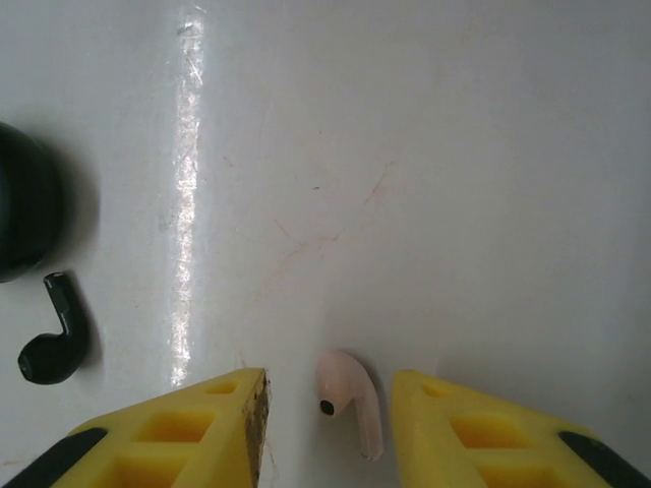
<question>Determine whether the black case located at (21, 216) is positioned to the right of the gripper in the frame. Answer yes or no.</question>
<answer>No.</answer>
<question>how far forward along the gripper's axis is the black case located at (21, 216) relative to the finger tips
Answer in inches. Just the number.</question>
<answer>1.3</answer>
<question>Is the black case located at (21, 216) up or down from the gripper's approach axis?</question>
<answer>up</answer>
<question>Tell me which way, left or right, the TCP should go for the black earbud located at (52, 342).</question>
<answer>left</answer>
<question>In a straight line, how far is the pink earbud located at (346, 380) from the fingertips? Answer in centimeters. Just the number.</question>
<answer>1.4</answer>
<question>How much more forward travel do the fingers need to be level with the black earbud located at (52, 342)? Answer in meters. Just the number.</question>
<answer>0.023</answer>
